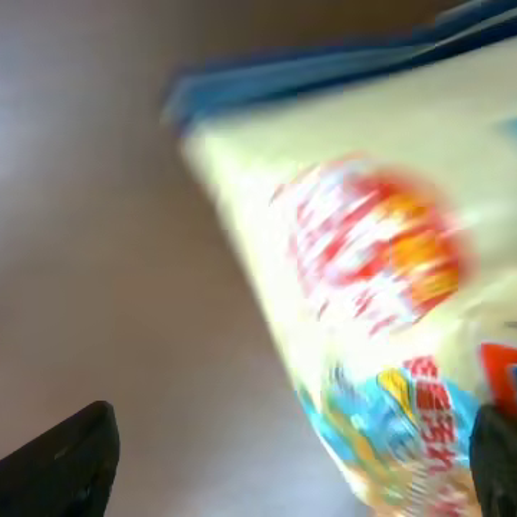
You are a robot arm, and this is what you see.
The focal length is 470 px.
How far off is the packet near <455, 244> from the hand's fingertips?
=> Something like 1.9 inches.
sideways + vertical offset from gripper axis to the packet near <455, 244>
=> Move the gripper 1.2 inches right and 1.5 inches up.
